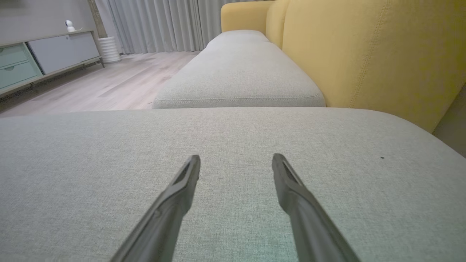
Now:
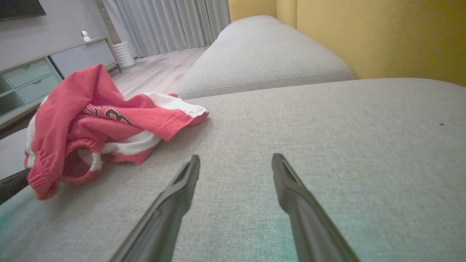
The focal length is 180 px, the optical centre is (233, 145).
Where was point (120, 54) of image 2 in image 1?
[105, 49]
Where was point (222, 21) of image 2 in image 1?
[213, 29]
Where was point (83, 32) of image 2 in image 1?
[68, 21]
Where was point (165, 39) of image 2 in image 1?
[154, 39]
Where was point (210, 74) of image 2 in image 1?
[194, 84]
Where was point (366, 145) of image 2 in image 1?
[315, 172]
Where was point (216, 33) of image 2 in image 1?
[206, 40]
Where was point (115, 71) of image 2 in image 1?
[97, 65]
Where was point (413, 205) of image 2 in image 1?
[342, 228]
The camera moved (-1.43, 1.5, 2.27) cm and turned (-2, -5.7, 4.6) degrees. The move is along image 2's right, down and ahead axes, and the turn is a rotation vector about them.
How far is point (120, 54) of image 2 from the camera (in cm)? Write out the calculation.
Same point in image 1: (105, 49)
Lens distortion: small
Corrected for the turn = (105, 49) rotated by (2, 5.7, -4.6) degrees = (121, 57)
Parallax in y = 57 − 54 = 3 px, too small to triangulate
Depth ≈ 268.4 cm
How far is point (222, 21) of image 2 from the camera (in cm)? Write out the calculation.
Same point in image 1: (213, 29)
Lens distortion: small
Corrected for the turn = (213, 29) rotated by (2, 5.7, -4.6) degrees = (221, 22)
Parallax in x = 221 − 222 = -1 px, too small to triangulate
Depth ≈ 300.8 cm
